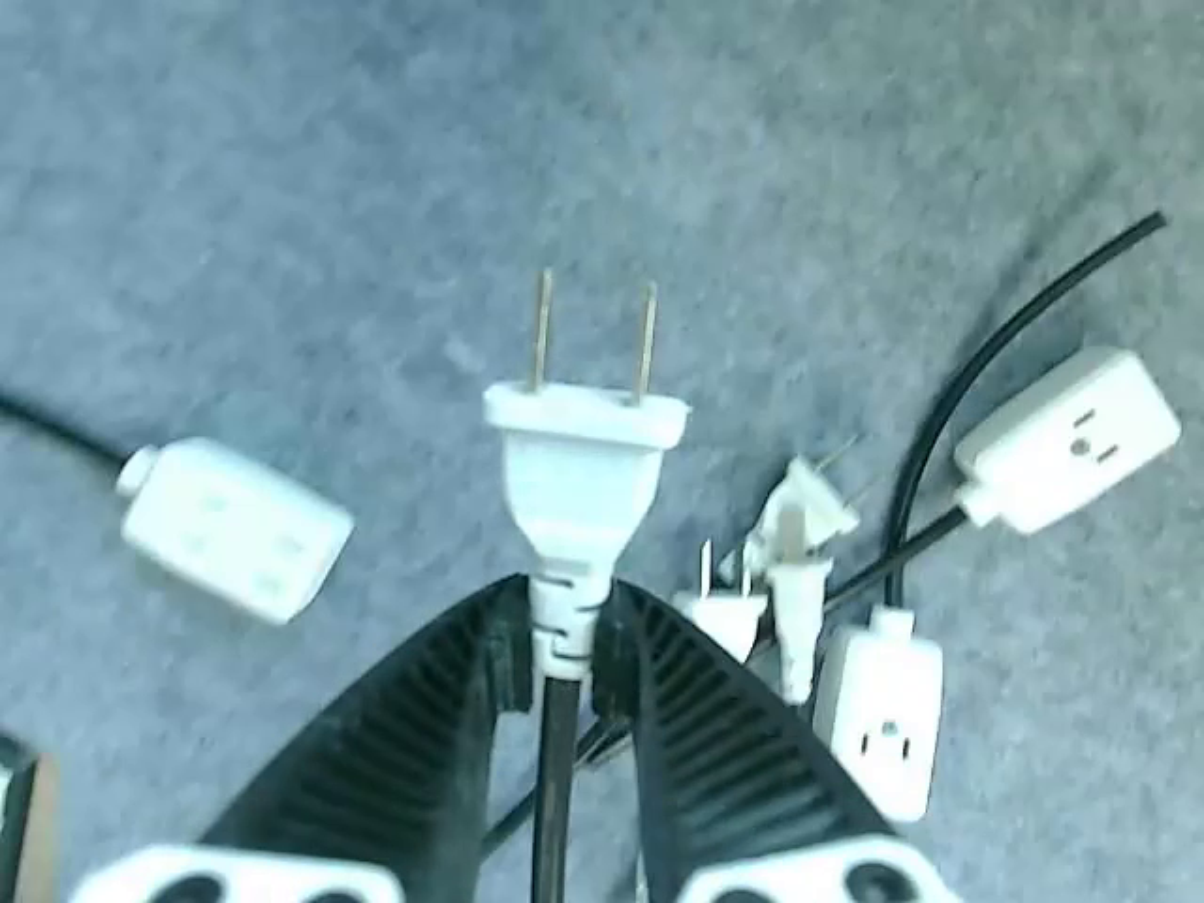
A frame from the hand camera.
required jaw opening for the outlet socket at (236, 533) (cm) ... 4
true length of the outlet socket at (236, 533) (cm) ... 6
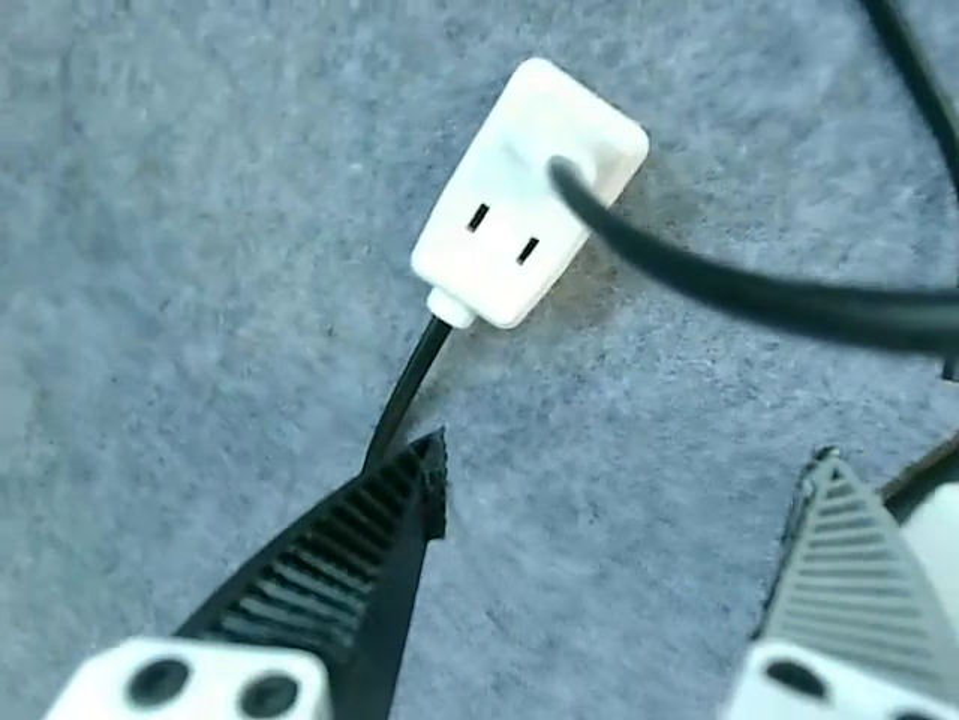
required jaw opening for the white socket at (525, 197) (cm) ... 3
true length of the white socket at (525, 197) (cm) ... 6
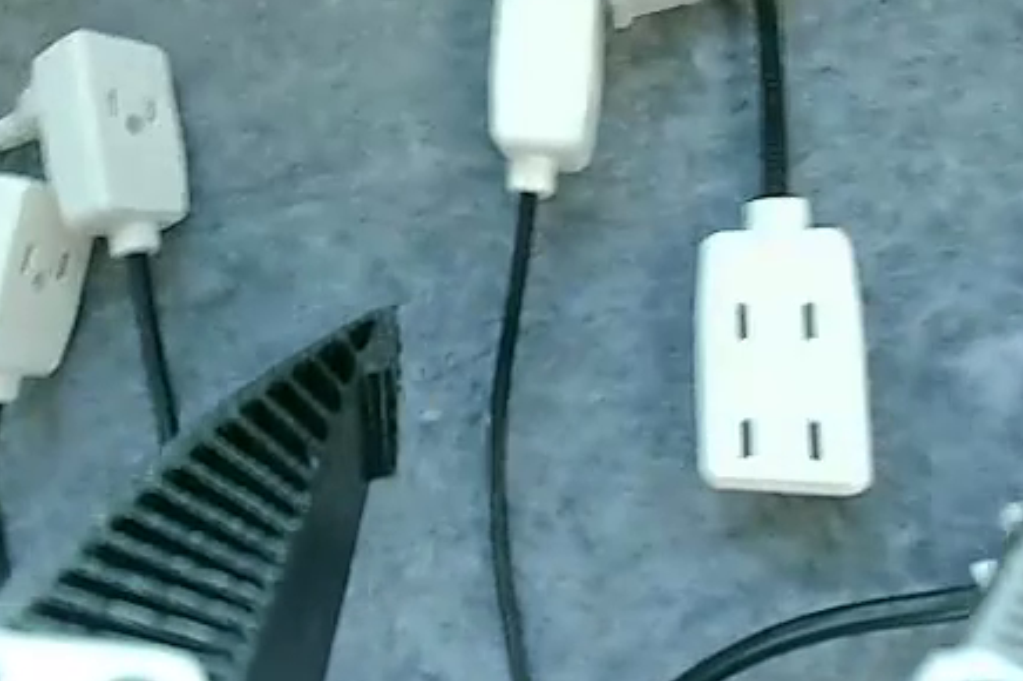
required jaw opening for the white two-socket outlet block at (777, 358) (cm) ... 3
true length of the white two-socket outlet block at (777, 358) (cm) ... 6
